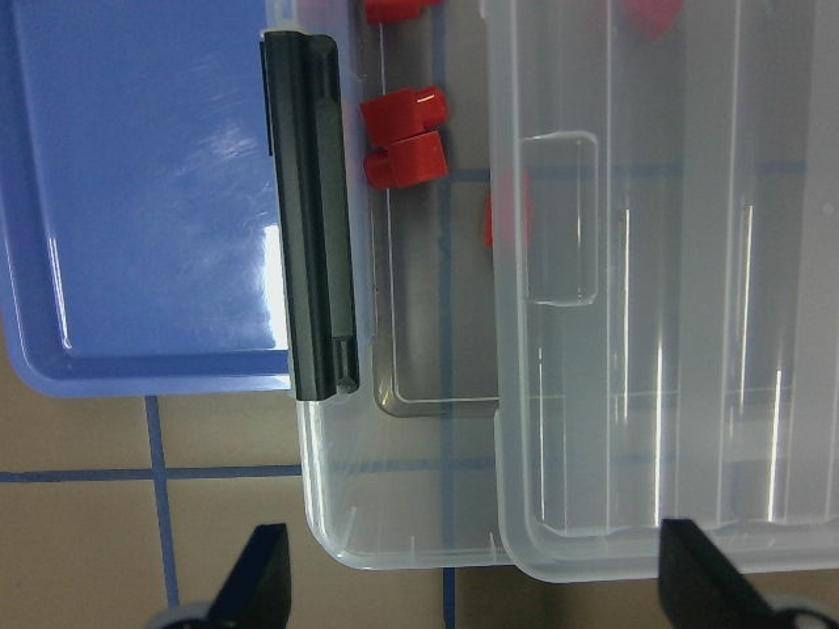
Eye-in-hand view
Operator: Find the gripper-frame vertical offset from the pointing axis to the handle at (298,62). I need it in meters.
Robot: 0.160 m up
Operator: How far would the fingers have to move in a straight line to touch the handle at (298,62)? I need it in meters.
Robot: about 0.223 m
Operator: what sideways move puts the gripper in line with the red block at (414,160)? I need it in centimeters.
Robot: 2.0 cm left
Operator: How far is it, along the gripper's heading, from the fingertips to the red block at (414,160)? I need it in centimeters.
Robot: about 27.7 cm
